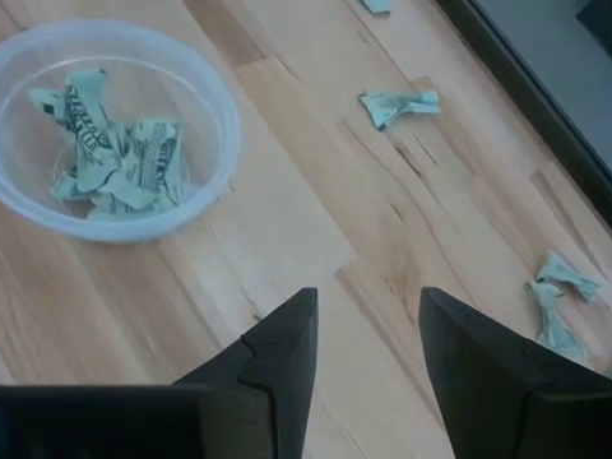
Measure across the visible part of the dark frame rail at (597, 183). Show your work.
True size ≈ 2.8 cm
Edges: (585, 193), (611, 172)
Apparent size = √((611 - 585)² + (193 - 172)²) = 33 px
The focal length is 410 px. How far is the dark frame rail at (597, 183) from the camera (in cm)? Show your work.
Distance from the camera = focal length · true size / apparent size = 410 · 2.8 / 33 = 34.8 cm
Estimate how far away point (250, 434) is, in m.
0.048
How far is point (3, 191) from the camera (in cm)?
15.0
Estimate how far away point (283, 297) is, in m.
0.230
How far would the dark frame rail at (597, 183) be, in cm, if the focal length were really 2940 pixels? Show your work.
Distance from the camera = focal length · true size / apparent size = 2940 · 2.8 / 33 = 249.5 cm
